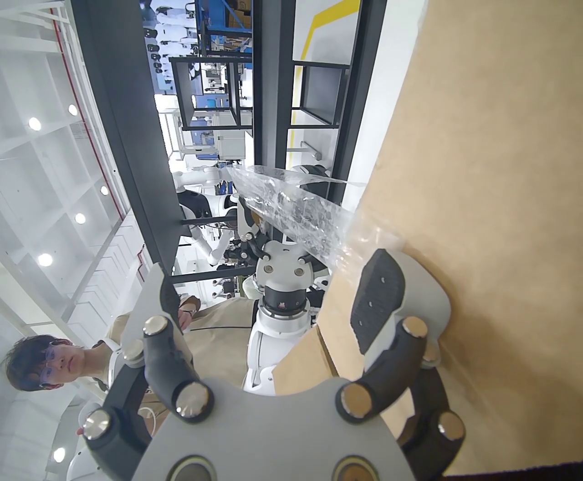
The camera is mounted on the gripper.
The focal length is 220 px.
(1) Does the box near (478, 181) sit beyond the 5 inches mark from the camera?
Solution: No.
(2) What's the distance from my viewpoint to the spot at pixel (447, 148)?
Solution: 3.0 inches.
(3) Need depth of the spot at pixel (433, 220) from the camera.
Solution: 3.4 inches.
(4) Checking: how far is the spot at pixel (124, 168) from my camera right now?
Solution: 17.3 inches.
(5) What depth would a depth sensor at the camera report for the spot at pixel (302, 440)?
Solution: 2.0 inches.
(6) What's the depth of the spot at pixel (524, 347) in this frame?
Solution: 2.4 inches.
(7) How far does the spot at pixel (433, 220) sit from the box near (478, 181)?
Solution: 0.8 inches.
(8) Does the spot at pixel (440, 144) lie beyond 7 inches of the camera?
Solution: No.
